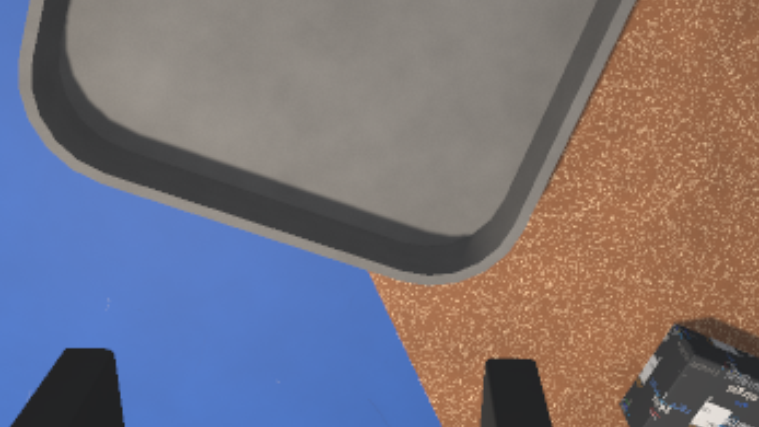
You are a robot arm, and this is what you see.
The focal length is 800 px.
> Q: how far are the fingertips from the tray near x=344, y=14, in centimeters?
29.9 cm.
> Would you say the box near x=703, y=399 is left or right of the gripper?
Right.
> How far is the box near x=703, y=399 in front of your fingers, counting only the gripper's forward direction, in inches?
10.9 in.
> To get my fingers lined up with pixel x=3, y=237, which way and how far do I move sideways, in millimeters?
195 mm left.
